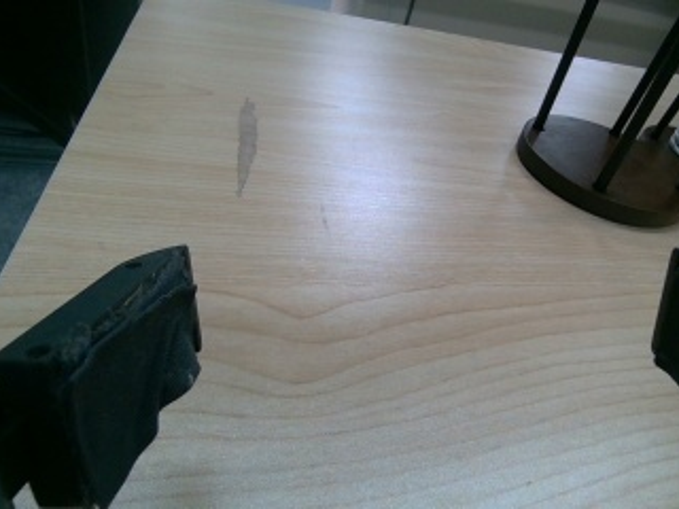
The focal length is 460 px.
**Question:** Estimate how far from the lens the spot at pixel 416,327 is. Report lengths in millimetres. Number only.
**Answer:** 161

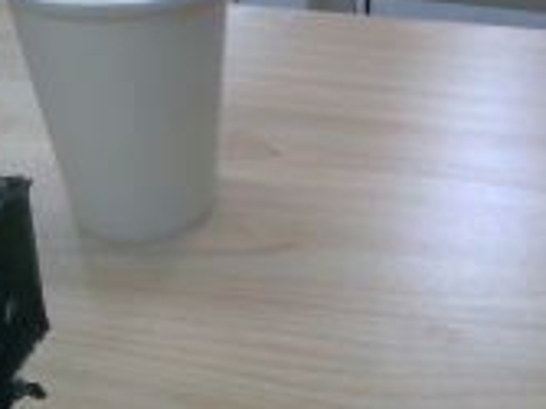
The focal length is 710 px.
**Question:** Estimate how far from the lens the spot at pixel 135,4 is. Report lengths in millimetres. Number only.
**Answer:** 198

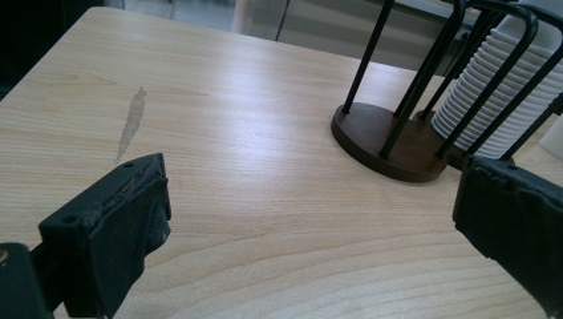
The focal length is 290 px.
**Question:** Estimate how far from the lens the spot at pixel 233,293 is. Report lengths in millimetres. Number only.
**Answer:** 124

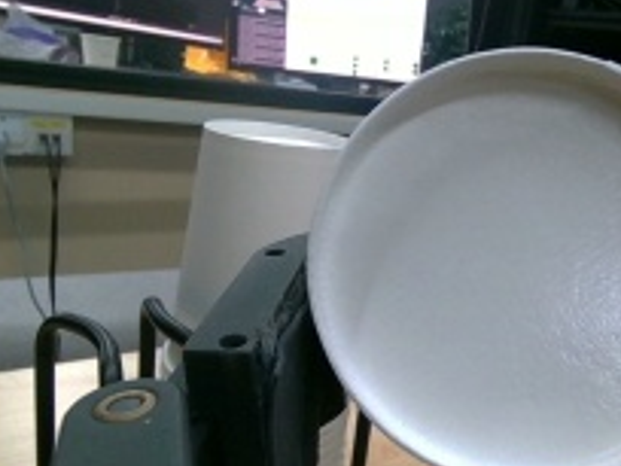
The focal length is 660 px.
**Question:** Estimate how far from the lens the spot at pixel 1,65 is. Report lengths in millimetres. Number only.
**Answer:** 1041

